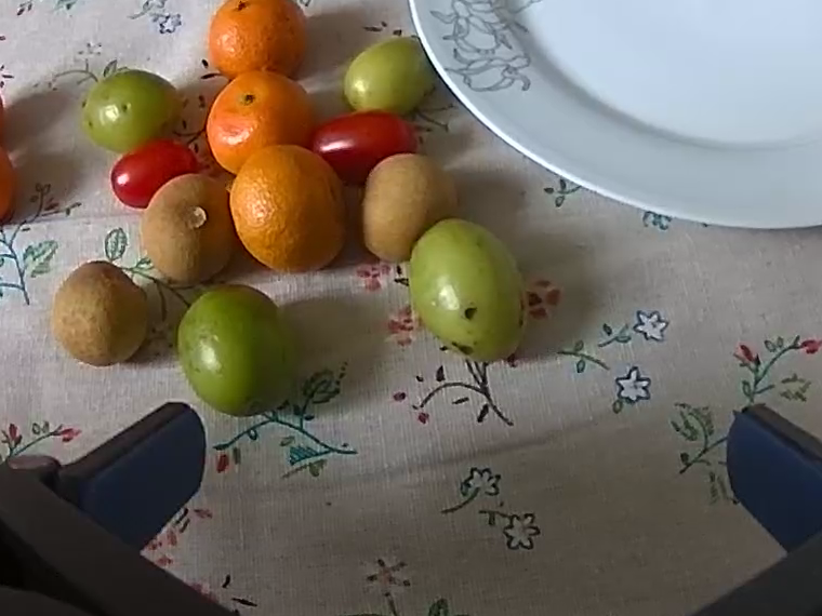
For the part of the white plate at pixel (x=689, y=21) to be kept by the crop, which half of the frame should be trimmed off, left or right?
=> Left.
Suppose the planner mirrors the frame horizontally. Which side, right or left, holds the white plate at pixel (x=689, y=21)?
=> Left.
